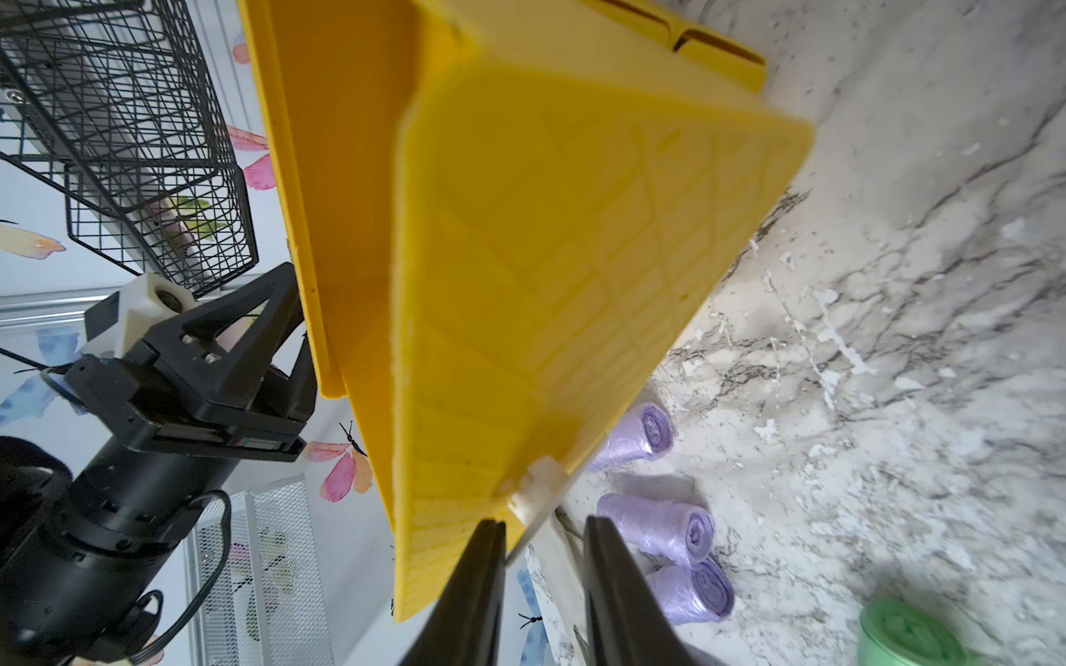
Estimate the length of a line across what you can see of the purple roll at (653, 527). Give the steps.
Actual span ≈ 3.8 cm
Edge pixels: (648, 552), (660, 501)
Span in the image = √((660 − 648)² + (552 − 501)²) = 52 px
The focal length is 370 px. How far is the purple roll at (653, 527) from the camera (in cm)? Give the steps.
Depth = focal length × actual span / span in the image = 370 × 3.8 / 52 = 27.0 cm
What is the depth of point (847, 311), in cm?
18.4
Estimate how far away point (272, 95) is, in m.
0.12
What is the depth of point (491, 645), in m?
0.07
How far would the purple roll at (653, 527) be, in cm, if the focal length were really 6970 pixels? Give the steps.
Depth = focal length × actual span / span in the image = 6970 × 3.8 / 52 = 509.3 cm
